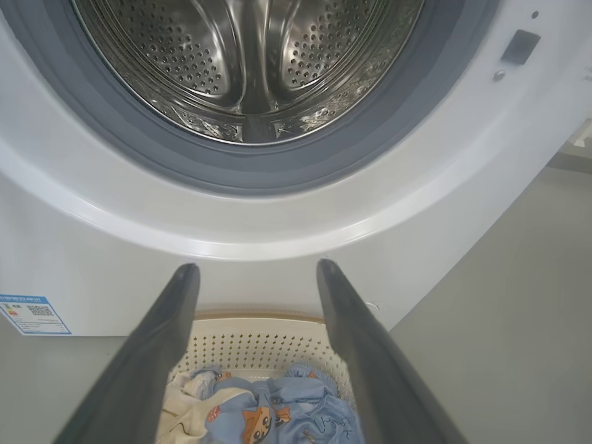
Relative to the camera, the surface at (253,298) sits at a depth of 398 millimetres.
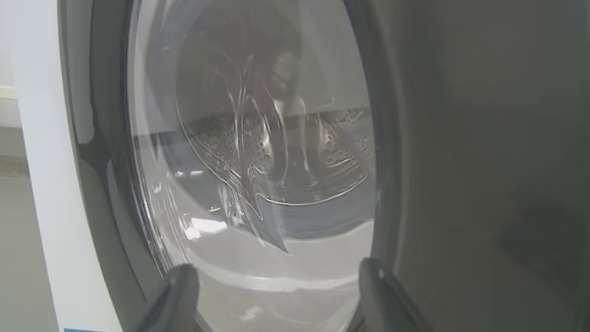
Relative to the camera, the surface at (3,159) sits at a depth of 1294 millimetres.
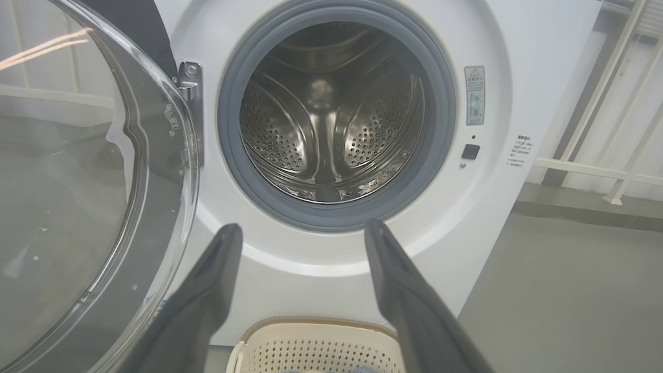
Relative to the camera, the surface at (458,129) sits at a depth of 480 millimetres.
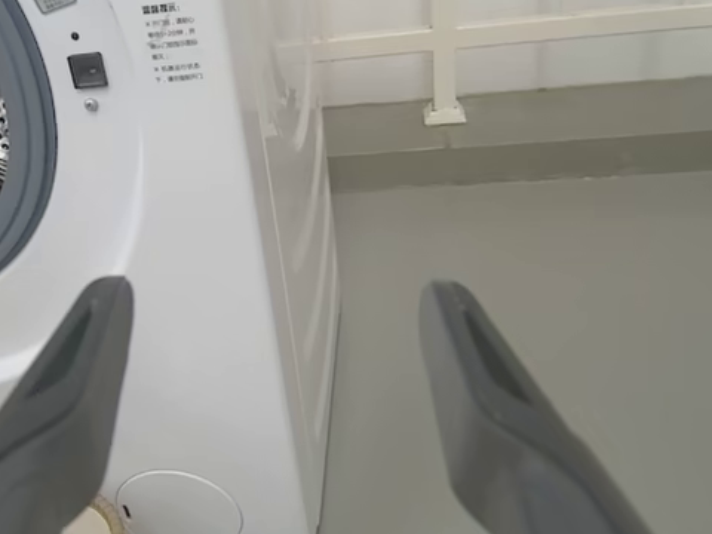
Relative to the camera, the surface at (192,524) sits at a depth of 634 millimetres.
